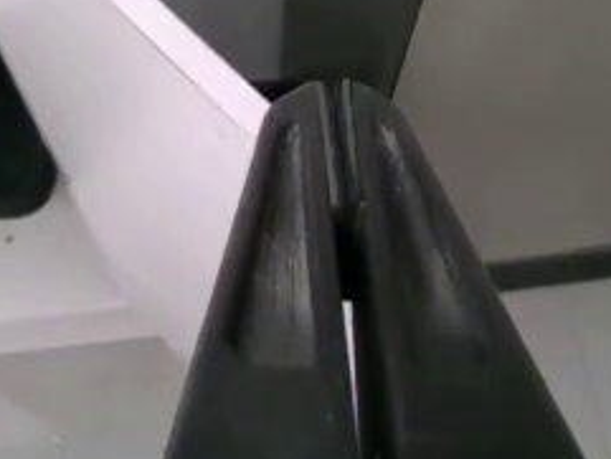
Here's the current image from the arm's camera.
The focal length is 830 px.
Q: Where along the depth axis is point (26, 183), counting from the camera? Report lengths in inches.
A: Approximately 27.1 in.
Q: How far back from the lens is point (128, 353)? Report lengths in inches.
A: Depth: 40.0 in.
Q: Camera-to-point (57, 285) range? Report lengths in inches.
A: About 35.0 in from the camera.
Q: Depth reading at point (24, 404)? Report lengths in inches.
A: Approximately 38.8 in.
